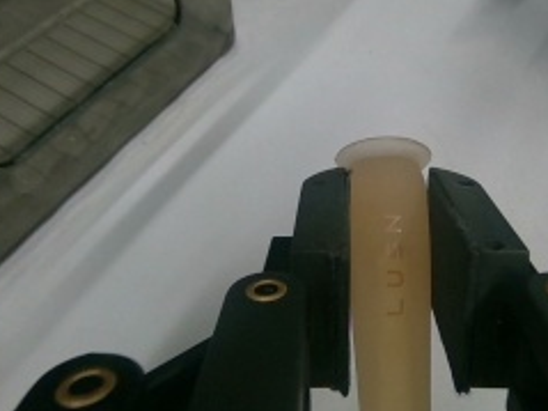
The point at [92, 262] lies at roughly 17.6 cm from the camera.
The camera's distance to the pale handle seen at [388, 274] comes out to 8.0 cm.
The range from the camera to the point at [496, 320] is 7.1 cm.
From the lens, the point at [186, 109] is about 21.0 cm away.
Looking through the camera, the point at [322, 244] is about 7.6 cm away.
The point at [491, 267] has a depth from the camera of 6.9 cm.
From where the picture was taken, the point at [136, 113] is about 19.3 cm away.
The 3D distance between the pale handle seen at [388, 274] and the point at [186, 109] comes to 15.0 cm.
